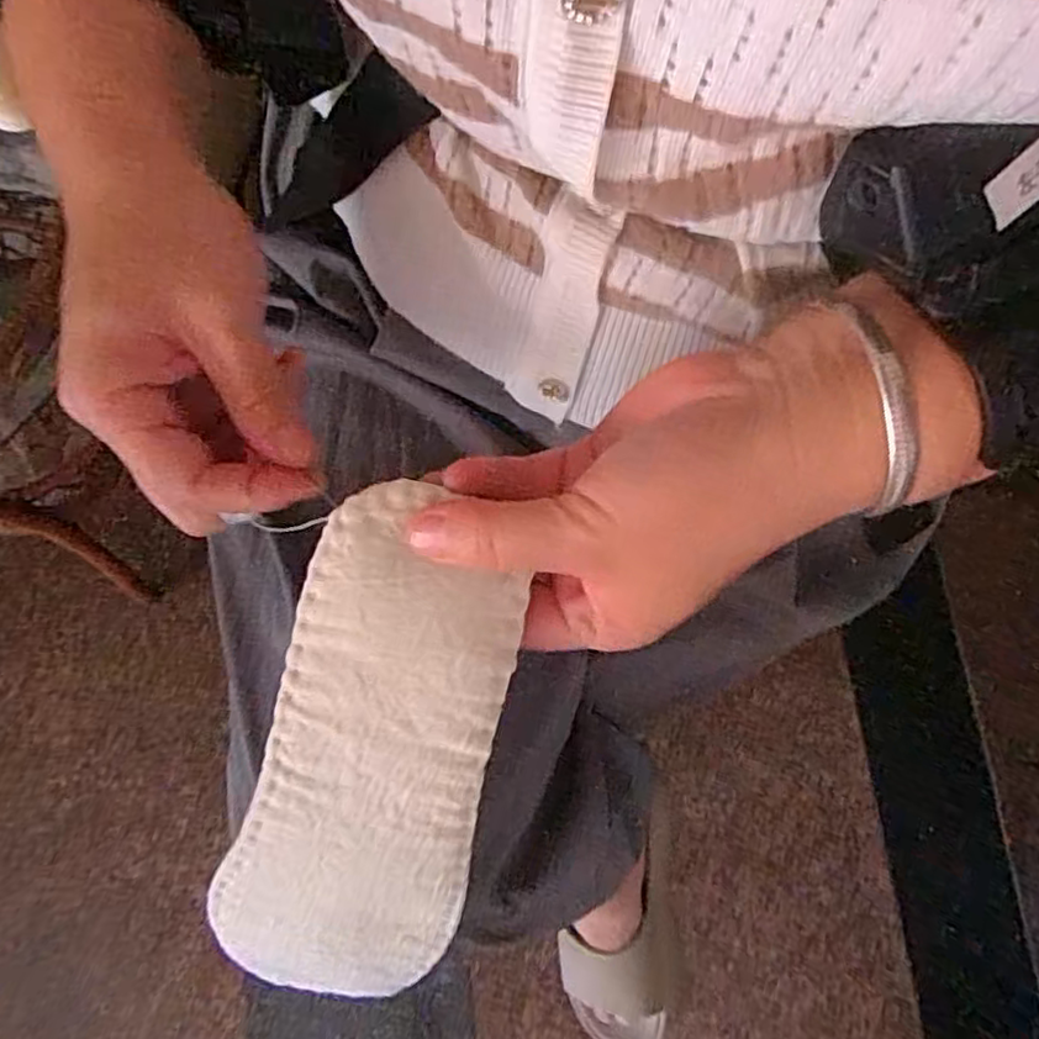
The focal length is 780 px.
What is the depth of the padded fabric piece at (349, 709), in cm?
25.7
